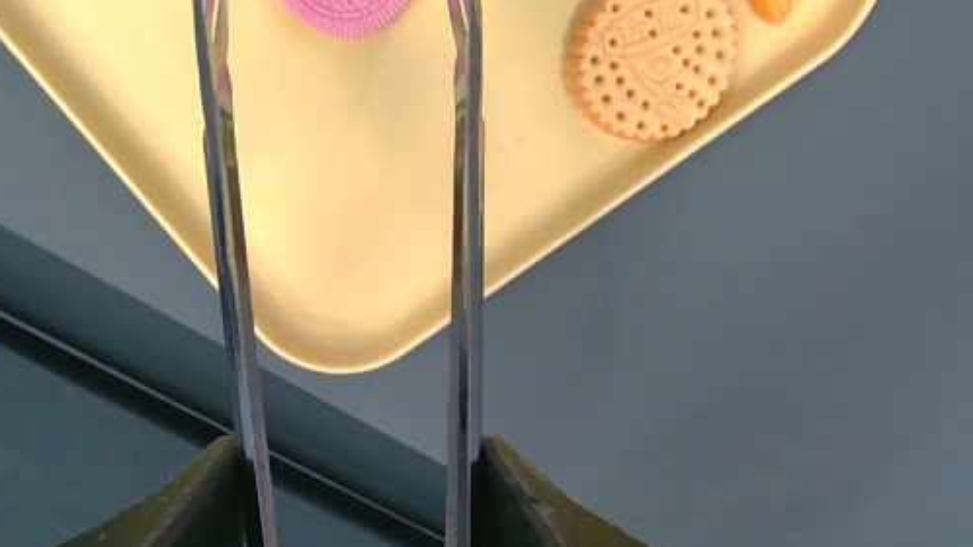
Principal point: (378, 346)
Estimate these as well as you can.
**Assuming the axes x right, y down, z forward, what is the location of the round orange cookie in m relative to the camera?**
(0.078, -0.086, 0.220)

